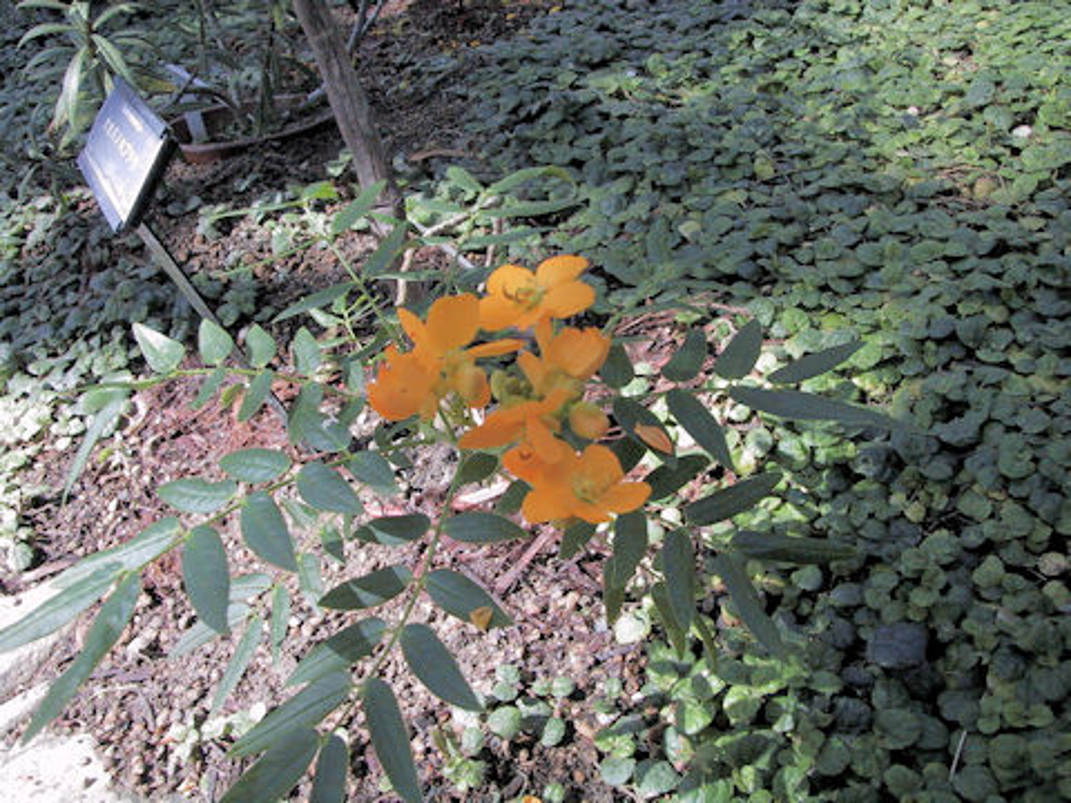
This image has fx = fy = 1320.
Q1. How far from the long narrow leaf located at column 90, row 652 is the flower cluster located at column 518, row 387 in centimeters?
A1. 16.8 centimeters

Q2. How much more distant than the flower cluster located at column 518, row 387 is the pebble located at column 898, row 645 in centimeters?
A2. 15.4 centimeters

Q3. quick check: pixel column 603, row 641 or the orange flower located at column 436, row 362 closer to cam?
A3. the orange flower located at column 436, row 362

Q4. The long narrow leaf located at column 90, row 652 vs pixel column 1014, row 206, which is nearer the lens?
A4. the long narrow leaf located at column 90, row 652

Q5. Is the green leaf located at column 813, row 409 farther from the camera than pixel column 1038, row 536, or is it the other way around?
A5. pixel column 1038, row 536

